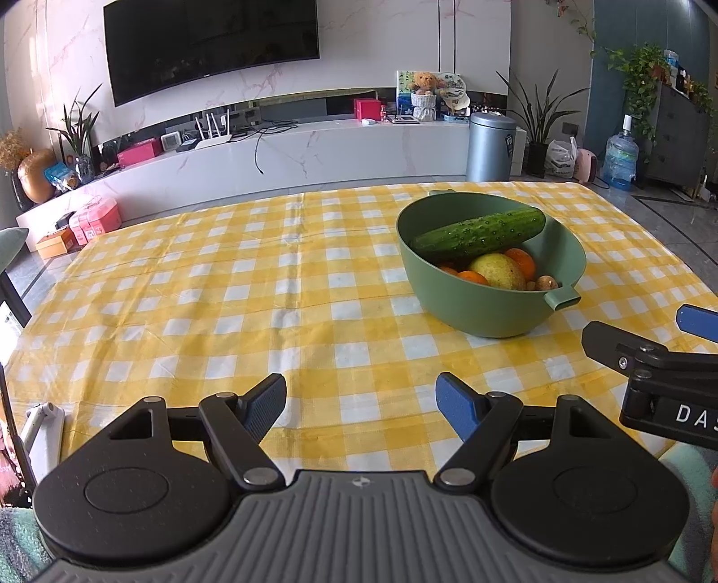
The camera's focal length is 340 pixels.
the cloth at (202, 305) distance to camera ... 361mm.
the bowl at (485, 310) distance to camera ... 259mm.
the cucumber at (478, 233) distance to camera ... 310mm.
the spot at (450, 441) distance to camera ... 230mm.
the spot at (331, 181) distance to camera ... 1727mm.
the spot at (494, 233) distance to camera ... 309mm.
